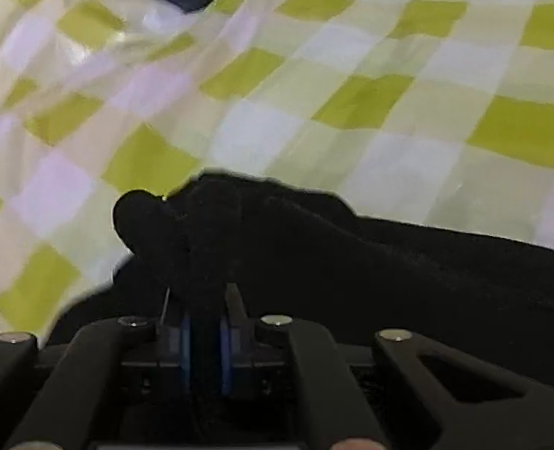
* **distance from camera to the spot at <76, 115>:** 15.2 inches
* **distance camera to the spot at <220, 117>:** 14.2 inches
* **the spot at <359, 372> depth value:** 3.5 inches
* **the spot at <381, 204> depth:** 10.7 inches
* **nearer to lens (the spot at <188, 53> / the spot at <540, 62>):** the spot at <540, 62>
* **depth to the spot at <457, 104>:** 12.0 inches
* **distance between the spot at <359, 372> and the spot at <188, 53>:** 15.1 inches
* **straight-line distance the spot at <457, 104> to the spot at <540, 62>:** 2.7 inches
